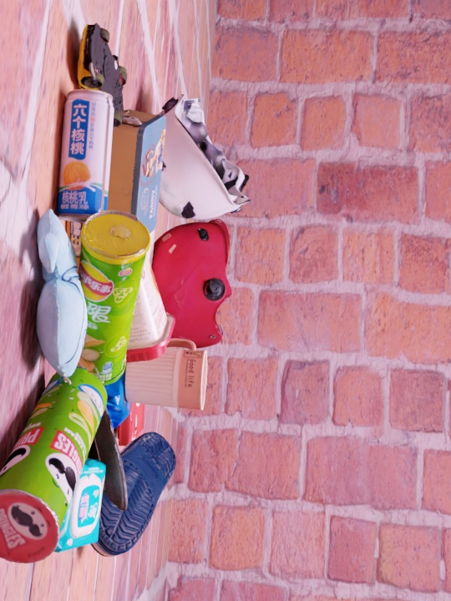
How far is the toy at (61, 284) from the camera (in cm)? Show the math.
Edge pixels: (61, 220), (61, 376)
Actual span across the line of sight ≈ 15.4 cm
Apparent span = 376 − 220 = 156 px
Focal length ≈ 770 px
Distance from the camera = focal length × actual span ÷ apparent span = 770 × 15.4 ÷ 156 = 76.0 cm
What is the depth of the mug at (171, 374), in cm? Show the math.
Edge pixels: (125, 374), (207, 374)
Actual span across the line of sight ≈ 11.5 cm
Apparent span = 207 − 125 = 82 px
Distance from the camera = focal length × actual span ÷ apparent span = 770 × 11.5 ÷ 82 = 108.0 cm
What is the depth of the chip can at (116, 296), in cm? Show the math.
Edge pixels: (122, 212), (90, 371)
Actual span across the line of sight ≈ 17.9 cm
Apparent span = √((122 − 90)² + (371 − 212)²) = 162 px
Distance from the camera = focal length × actual span ÷ apparent span = 770 × 17.9 ÷ 162 = 85.1 cm
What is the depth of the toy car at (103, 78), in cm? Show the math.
Edge pixels: (88, 24), (125, 123)
Actual span across the line of sight ≈ 12.2 cm
Apparent span = √((125 − 88)² + (123 − 24)²) = 106 px
Distance from the camera = focal length × actual span ÷ apparent span = 770 × 12.2 ÷ 106 = 88.6 cm
